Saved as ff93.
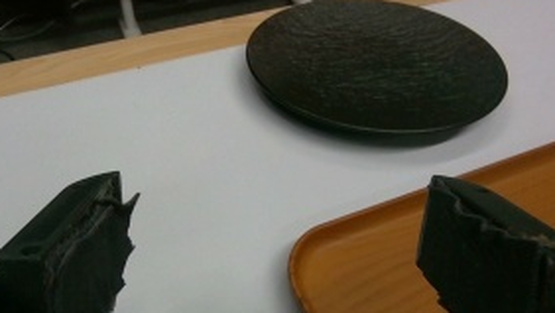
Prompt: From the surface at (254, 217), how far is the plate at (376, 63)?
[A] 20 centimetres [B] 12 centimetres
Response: A

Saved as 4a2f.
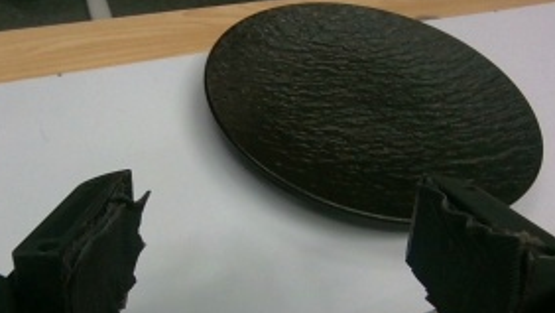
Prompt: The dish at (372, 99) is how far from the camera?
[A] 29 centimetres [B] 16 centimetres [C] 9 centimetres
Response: A

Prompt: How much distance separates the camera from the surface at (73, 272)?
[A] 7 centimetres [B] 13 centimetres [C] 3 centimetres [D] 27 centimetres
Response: A

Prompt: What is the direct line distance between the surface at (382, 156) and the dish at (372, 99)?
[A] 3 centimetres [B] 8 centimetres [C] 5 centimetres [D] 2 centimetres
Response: C

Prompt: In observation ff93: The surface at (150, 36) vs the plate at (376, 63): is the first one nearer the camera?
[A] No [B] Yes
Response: A

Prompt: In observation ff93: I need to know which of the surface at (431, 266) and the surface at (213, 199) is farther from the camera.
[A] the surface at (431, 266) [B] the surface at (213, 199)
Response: B

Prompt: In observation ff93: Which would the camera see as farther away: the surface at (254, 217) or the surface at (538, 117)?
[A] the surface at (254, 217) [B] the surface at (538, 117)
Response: B

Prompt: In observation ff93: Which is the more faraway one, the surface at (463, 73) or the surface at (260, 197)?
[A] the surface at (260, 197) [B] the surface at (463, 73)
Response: B

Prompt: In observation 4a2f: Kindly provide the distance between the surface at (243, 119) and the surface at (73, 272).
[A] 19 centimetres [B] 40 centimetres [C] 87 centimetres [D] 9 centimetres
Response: A

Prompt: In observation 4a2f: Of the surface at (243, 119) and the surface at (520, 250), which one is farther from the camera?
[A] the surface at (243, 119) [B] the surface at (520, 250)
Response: A

